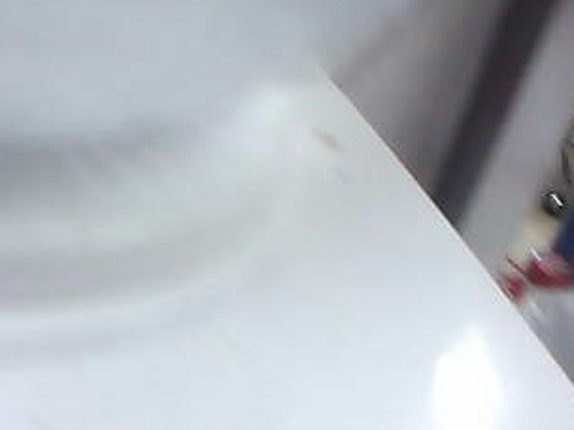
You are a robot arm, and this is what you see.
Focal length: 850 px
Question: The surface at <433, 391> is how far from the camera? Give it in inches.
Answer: Approximately 8.3 in.

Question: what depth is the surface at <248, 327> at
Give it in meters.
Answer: 0.207 m or so.

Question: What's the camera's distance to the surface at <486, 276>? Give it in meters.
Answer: That's 0.259 m.

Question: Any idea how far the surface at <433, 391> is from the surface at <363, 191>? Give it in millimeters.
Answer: It's about 84 mm.

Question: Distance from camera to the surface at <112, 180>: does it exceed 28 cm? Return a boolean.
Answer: false

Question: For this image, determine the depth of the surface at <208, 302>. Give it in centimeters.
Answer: The camera is 20.9 cm from the surface at <208, 302>.

